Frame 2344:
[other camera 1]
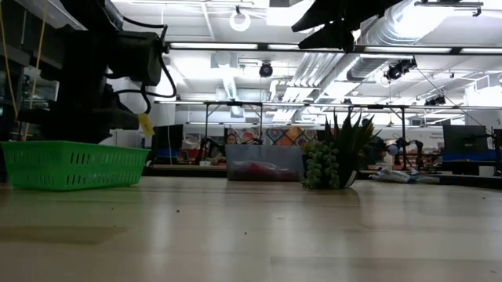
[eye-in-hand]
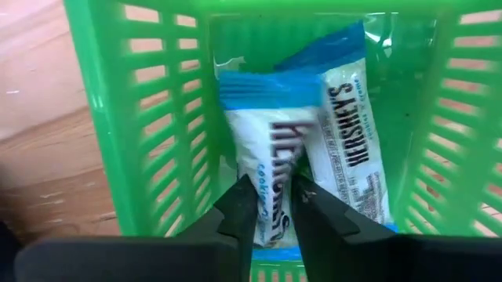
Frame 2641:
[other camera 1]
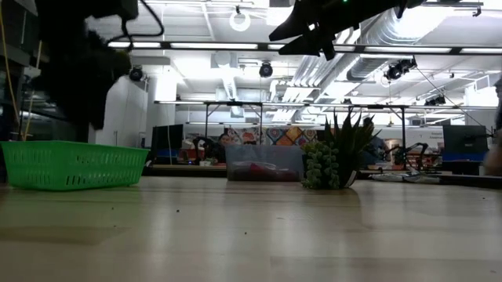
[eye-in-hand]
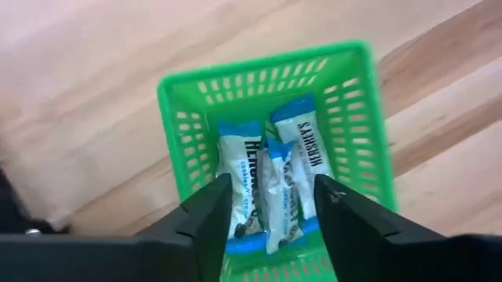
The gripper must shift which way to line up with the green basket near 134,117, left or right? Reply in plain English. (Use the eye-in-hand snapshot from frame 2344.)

The green basket near 134,117 is positioned to the gripper's left.

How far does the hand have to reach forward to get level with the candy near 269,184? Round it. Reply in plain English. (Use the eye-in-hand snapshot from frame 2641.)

Ignoring sideways offset, the candy near 269,184 is ahead of the fingertips along the tool axis by 5 centimetres.

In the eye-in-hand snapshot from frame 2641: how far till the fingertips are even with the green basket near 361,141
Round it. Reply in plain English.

The gripper's remaining advance to be level with the green basket near 361,141 is 5 centimetres.

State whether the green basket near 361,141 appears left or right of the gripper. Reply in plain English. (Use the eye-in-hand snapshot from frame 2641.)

Measured against the claw, the green basket near 361,141 lies right.

